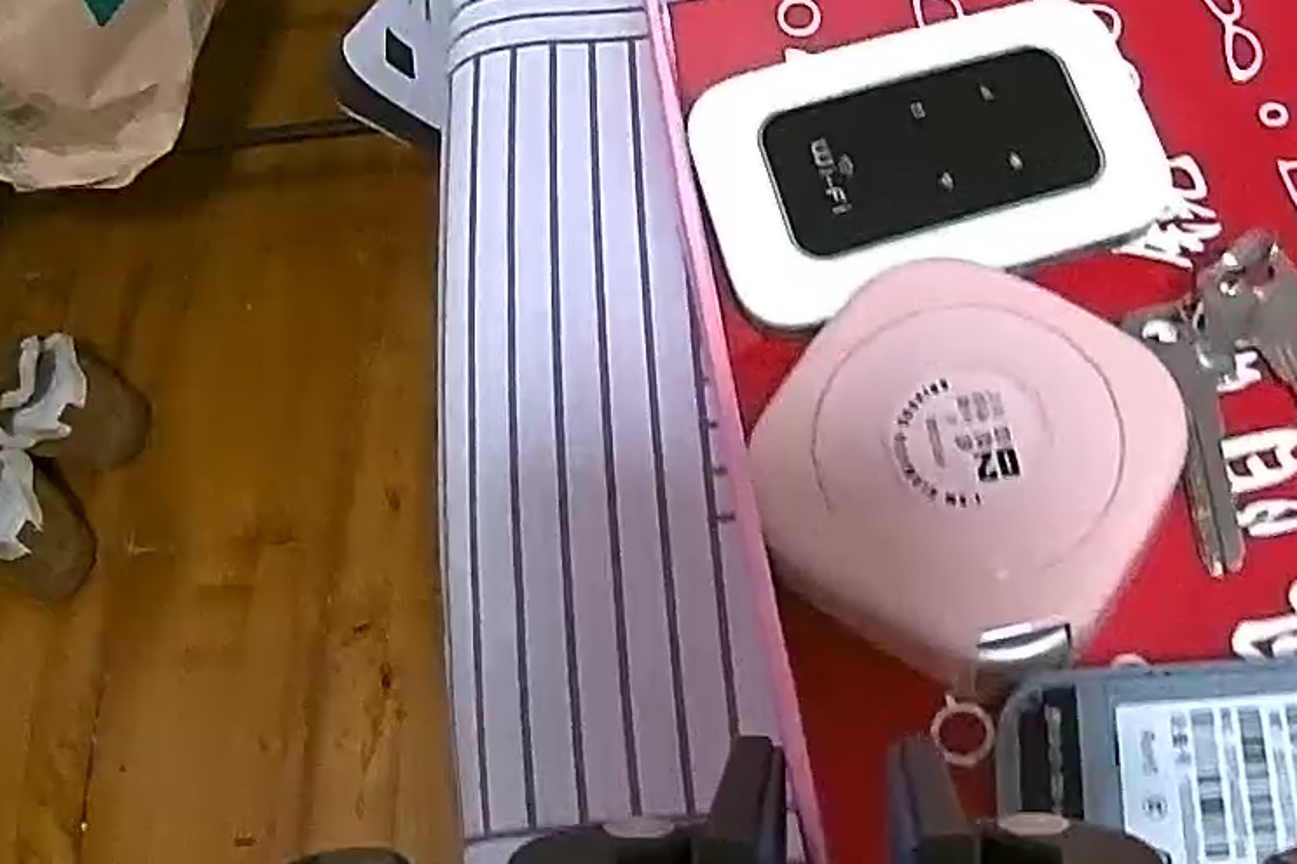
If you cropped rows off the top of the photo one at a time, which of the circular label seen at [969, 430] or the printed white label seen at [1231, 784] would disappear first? the circular label
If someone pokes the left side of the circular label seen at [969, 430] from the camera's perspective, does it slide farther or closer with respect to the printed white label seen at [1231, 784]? closer
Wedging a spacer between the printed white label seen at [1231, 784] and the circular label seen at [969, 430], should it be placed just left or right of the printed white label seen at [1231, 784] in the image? left
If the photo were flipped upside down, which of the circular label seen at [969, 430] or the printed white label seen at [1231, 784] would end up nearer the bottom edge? the circular label
